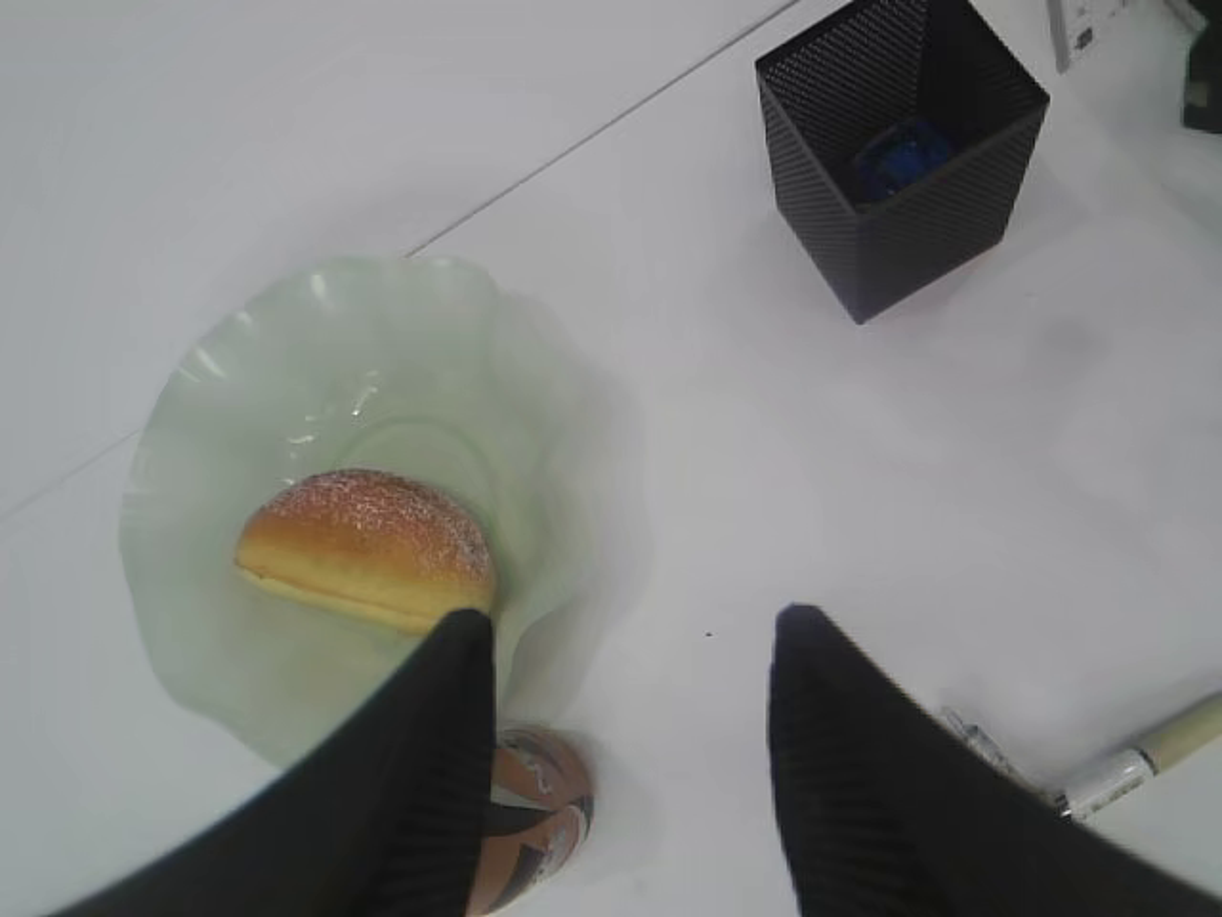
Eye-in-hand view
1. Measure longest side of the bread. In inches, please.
~4.1 in
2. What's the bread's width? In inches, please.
~2.4 in
